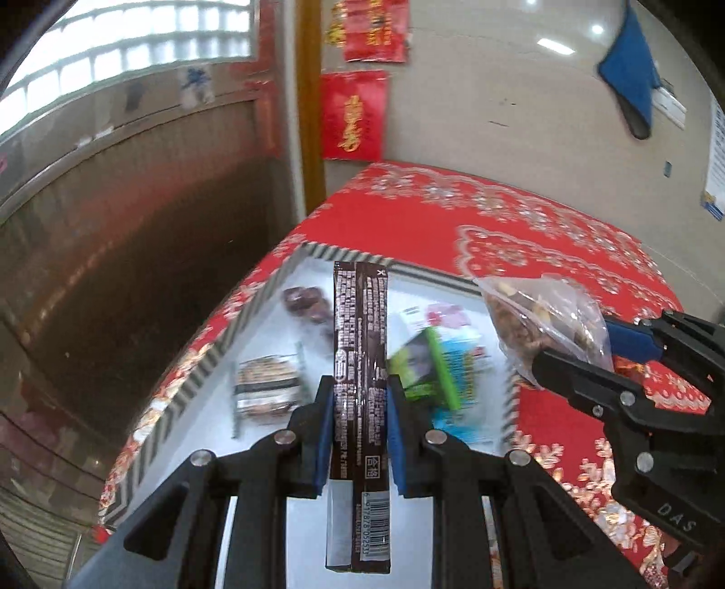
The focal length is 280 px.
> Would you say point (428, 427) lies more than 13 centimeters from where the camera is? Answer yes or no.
No.
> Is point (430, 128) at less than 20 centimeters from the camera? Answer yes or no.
No.
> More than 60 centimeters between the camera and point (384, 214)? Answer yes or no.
No.
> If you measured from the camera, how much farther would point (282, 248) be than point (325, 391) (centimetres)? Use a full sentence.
The camera's distance to point (282, 248) is greater than its distance to point (325, 391) by 24.1 centimeters.
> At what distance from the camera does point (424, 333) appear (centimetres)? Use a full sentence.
The picture puts point (424, 333) at a depth of 19.1 centimeters.
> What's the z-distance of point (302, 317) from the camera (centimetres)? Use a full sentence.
The distance between the lens and point (302, 317) is 21.3 centimeters.
